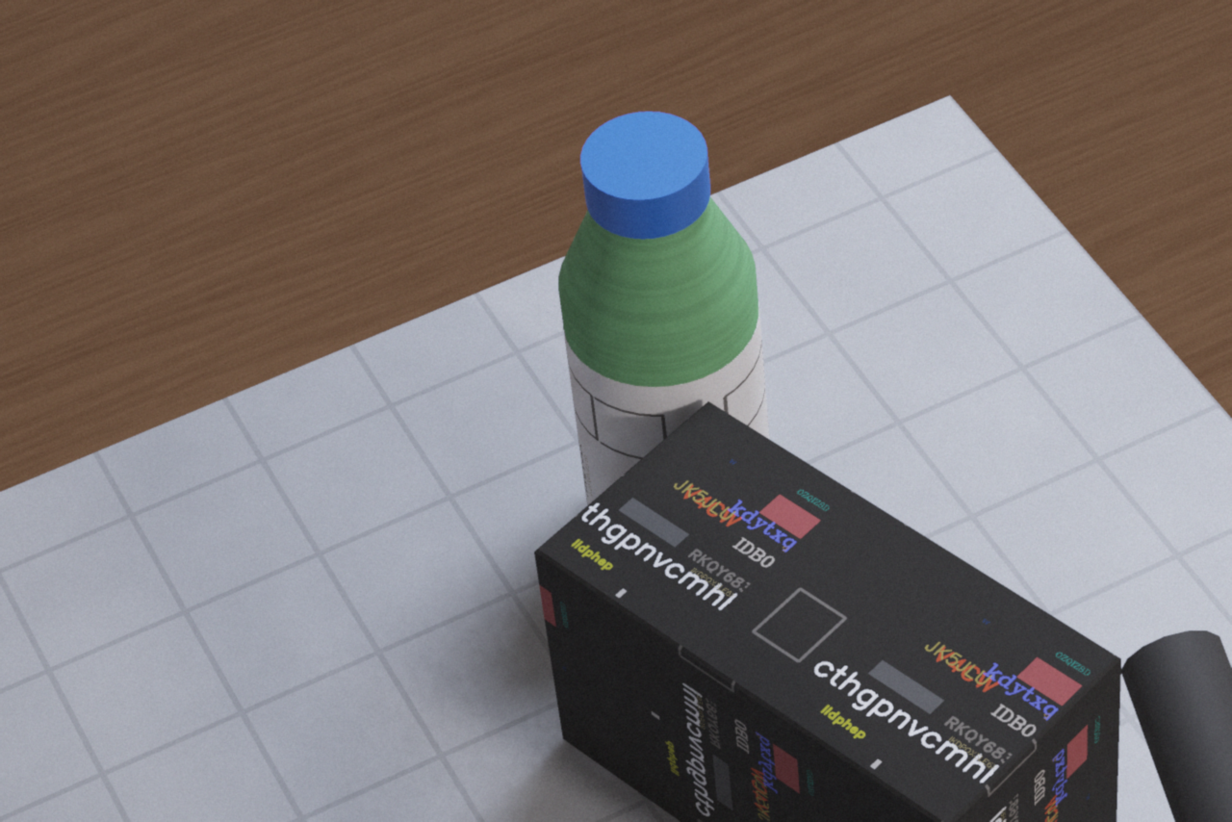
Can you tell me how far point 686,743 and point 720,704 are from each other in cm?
2.9

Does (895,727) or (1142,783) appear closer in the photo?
(895,727)

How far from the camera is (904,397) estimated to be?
999 mm

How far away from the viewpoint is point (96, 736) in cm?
94.3

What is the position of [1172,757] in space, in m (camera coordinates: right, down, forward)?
(0.112, 0.069, 0.742)

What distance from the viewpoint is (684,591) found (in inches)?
33.95

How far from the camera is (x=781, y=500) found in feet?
2.883

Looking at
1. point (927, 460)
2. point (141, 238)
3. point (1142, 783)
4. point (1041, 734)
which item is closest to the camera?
point (1041, 734)

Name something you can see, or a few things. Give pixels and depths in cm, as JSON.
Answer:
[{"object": "bottle", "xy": [654, 297], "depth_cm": 88.4}]

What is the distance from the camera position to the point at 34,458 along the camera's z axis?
191.8cm

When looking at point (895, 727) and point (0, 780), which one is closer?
point (895, 727)

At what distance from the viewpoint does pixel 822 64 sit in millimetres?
2070

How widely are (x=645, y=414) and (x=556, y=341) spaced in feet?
0.396

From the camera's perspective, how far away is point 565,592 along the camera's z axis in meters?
0.877

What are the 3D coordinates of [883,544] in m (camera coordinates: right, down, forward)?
(0.063, 0.031, 0.867)

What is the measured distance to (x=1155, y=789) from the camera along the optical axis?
905 millimetres

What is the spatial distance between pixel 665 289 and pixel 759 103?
118.1cm

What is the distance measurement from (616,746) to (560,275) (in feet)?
0.382
